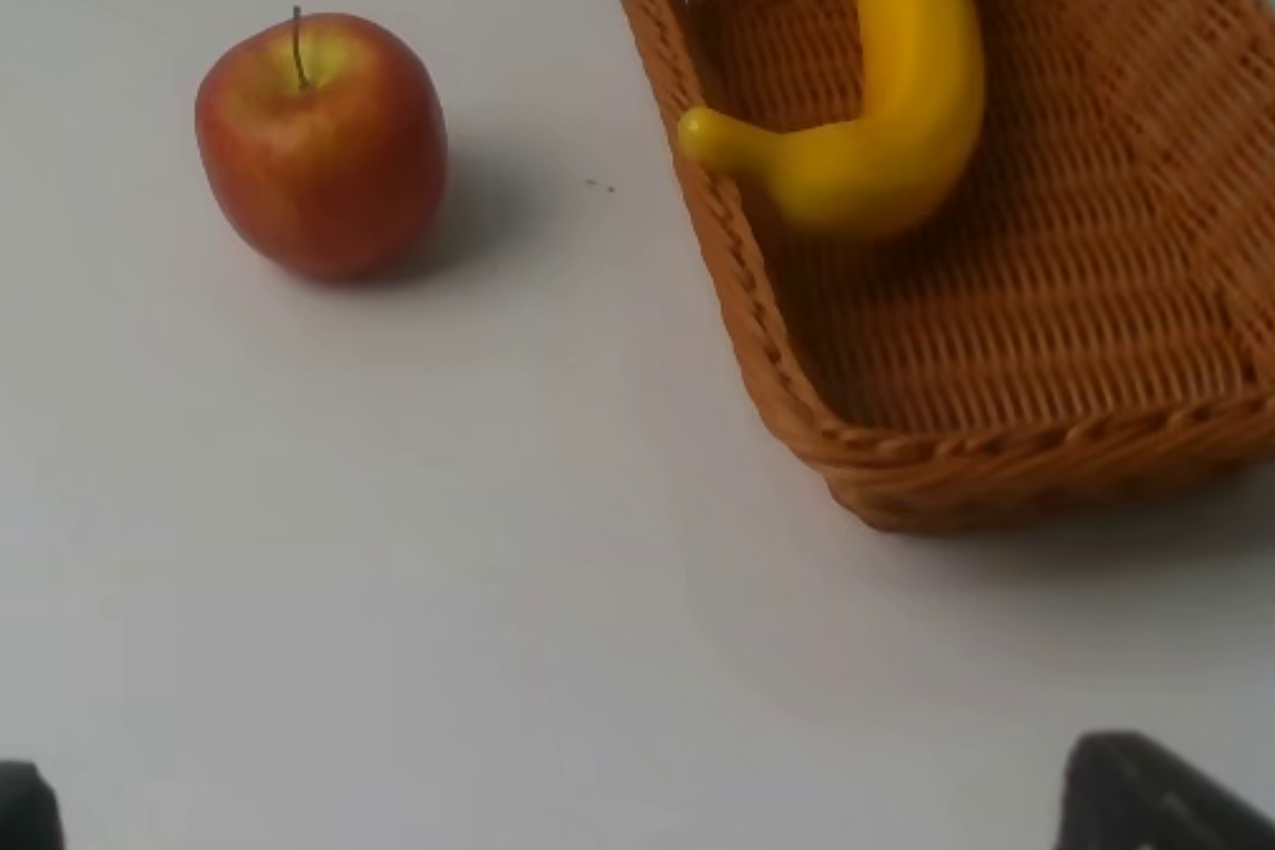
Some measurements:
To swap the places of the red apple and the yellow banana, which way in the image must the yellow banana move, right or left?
left
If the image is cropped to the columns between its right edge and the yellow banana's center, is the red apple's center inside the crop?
no
